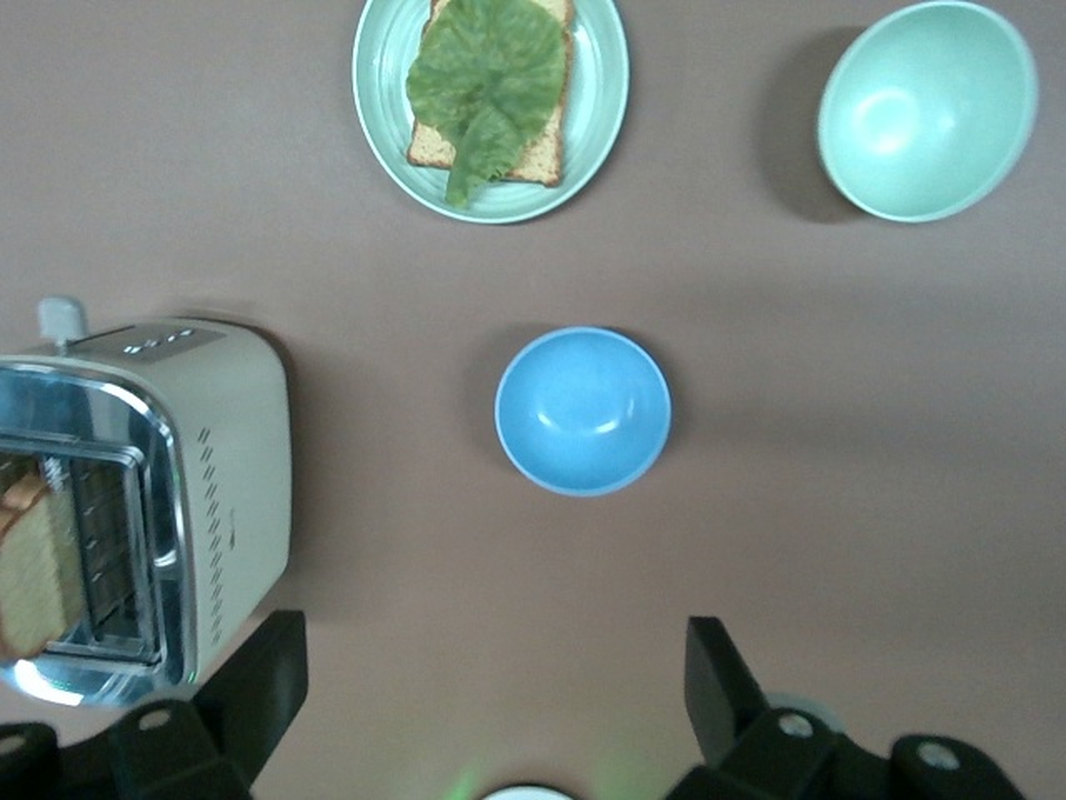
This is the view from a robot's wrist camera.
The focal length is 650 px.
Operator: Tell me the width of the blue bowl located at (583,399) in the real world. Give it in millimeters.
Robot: 139 mm.
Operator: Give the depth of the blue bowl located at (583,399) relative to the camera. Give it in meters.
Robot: 0.538 m.
